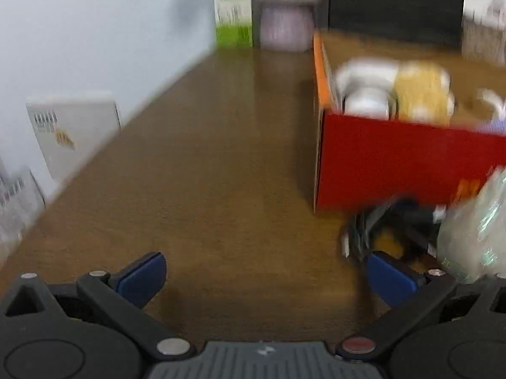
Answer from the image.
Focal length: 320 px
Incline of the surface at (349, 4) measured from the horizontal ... 86 degrees
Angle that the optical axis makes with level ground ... 38 degrees
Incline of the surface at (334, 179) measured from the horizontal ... 86 degrees
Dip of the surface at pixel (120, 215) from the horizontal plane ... 0 degrees
